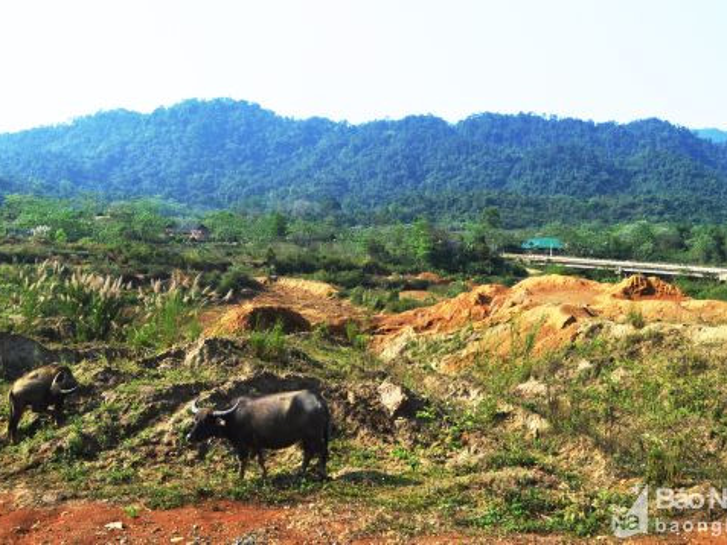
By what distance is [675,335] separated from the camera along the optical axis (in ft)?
56.5

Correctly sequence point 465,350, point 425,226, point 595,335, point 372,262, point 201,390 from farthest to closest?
point 425,226 > point 372,262 > point 465,350 > point 595,335 > point 201,390

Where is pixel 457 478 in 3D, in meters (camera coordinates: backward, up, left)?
(-9.77, -2.80, -1.28)

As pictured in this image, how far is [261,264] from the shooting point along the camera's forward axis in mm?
65633

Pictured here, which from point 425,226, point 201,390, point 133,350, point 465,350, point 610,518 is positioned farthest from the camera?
point 425,226

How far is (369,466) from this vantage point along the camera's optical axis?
10.6 meters

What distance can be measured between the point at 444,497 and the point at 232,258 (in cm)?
6191

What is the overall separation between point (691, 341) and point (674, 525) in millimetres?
9412

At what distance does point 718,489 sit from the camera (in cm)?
892

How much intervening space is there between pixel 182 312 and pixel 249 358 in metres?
4.36

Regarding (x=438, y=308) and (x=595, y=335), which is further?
(x=438, y=308)

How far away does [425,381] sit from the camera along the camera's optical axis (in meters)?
17.5

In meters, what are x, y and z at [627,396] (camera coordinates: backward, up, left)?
(-14.79, -2.56, -5.42)

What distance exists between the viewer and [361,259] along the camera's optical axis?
6819cm

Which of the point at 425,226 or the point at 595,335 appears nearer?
the point at 595,335

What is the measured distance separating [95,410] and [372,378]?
587cm

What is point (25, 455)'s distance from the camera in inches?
416

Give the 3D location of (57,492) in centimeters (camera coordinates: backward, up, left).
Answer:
(-937, -285, 397)

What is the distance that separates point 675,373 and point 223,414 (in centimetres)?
1028

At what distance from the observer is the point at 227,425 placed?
10014mm

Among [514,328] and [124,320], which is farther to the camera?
[514,328]

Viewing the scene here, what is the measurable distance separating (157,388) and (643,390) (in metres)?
9.57

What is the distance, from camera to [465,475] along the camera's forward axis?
1002cm
